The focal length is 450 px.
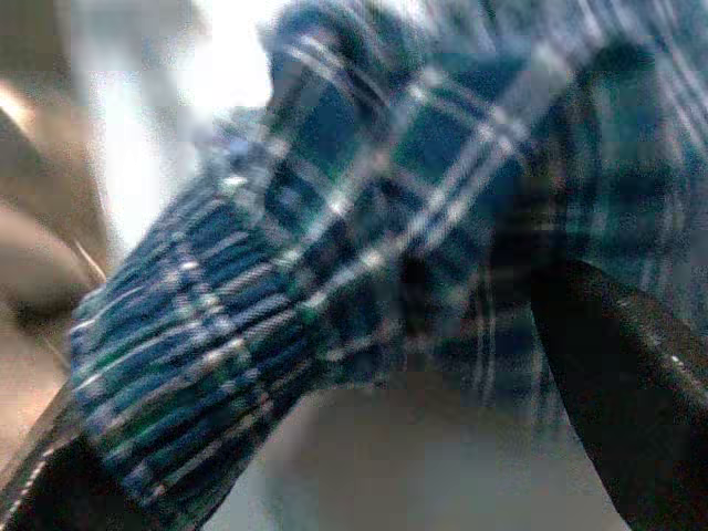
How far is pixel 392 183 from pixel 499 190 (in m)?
0.02

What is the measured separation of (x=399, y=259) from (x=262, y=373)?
0.097 ft

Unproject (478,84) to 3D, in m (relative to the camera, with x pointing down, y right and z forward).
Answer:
(-0.030, 0.021, 0.076)

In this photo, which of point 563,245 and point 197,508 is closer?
point 197,508

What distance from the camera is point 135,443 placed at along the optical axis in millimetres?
61

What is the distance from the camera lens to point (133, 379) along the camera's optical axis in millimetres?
62

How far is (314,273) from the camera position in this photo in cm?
7.2

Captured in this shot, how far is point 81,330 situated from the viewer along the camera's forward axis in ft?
0.21

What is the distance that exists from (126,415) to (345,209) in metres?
0.04

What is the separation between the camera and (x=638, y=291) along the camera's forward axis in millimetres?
72

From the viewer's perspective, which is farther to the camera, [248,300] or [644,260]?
[644,260]

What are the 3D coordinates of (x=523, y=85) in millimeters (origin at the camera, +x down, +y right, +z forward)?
(-30, 29, 76)

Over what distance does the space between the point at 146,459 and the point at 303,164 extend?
0.165 feet

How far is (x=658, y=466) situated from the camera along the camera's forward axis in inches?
2.43

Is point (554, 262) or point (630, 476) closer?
point (630, 476)

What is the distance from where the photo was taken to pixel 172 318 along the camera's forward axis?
6.7 cm

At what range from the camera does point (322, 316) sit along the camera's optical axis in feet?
0.24

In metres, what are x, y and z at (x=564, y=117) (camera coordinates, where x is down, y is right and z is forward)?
(-0.026, 0.038, 0.081)

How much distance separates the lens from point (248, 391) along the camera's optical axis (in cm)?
6.8

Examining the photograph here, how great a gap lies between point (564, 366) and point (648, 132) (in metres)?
0.05
